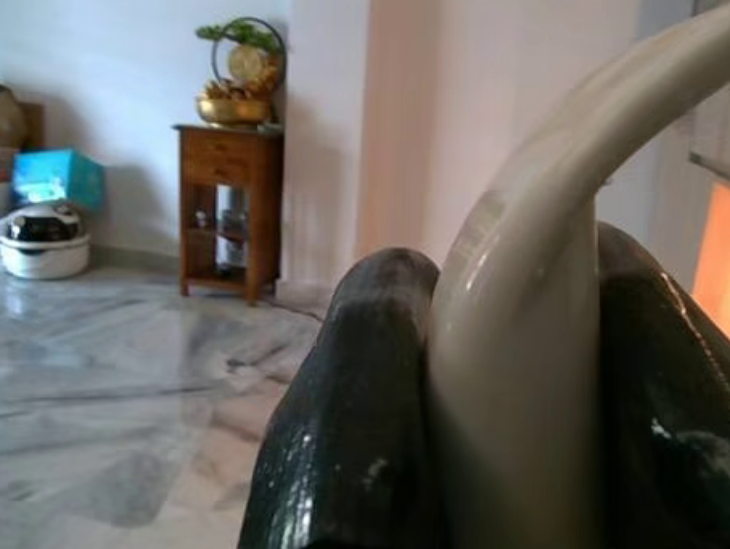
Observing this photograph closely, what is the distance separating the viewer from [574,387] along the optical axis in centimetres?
6.3

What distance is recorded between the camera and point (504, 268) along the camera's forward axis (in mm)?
61

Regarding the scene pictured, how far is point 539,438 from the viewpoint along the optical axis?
63mm

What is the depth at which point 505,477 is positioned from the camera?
0.065 meters

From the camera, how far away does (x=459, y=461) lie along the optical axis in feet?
0.215

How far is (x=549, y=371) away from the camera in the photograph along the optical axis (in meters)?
0.062

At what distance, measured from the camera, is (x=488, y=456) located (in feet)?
0.212

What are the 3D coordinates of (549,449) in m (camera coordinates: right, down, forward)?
(0.018, 0.017, 0.064)

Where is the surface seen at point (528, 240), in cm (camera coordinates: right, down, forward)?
(1.5, -0.3, 6.1)

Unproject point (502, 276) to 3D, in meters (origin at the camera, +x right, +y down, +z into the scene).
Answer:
(0.013, 0.000, 0.061)

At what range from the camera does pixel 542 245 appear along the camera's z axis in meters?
0.060

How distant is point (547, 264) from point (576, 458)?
0.066ft

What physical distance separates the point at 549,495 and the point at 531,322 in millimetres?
18

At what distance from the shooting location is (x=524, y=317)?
0.201 feet
